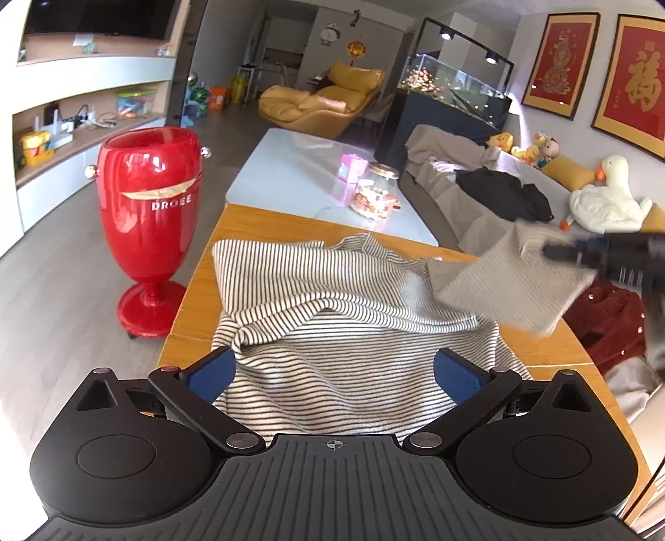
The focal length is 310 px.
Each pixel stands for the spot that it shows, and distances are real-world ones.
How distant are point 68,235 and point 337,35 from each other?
5.963m

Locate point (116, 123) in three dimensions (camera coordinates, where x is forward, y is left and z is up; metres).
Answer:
(1.633, 1.564, 1.086)

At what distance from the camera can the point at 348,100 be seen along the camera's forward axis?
2375 mm

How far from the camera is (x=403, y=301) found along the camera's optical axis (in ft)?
0.998

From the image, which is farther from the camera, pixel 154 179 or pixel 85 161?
pixel 85 161

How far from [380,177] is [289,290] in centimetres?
63.6

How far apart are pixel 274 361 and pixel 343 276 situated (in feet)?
0.408

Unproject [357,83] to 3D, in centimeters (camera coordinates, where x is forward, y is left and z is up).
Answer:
(238.5, -20.8, 169.2)

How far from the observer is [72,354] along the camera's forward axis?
650mm

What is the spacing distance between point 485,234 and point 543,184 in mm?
883

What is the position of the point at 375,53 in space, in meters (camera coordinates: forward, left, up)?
(4.878, -0.800, 4.280)

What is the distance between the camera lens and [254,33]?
4587 mm

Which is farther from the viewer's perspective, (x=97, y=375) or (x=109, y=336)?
(x=109, y=336)

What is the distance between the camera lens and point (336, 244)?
43.6cm

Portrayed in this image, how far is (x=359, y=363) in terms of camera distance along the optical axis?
24.6 centimetres

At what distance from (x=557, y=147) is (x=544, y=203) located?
0.950 m

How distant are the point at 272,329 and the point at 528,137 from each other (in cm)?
278.4

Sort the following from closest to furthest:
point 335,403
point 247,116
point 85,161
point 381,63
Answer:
point 335,403 < point 85,161 < point 247,116 < point 381,63

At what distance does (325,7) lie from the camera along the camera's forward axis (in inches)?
167.63

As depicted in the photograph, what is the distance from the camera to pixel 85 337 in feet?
2.357

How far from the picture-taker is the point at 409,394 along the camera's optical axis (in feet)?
0.767

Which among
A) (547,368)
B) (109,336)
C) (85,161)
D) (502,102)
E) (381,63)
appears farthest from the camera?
(381,63)

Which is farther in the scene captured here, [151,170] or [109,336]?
[109,336]
